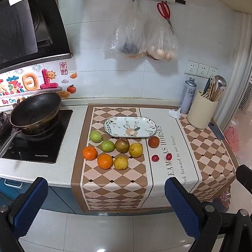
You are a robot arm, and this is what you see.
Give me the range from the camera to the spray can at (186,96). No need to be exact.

0.75 m, roughly.

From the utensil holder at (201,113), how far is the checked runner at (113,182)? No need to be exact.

It's about 0.61 m.

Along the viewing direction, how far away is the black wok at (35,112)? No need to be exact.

0.76 m or so.

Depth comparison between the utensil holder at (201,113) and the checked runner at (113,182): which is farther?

The utensil holder, by depth.

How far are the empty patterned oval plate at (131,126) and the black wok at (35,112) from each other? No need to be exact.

Around 0.56 m.

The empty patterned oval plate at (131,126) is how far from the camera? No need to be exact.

That's 0.75 m.

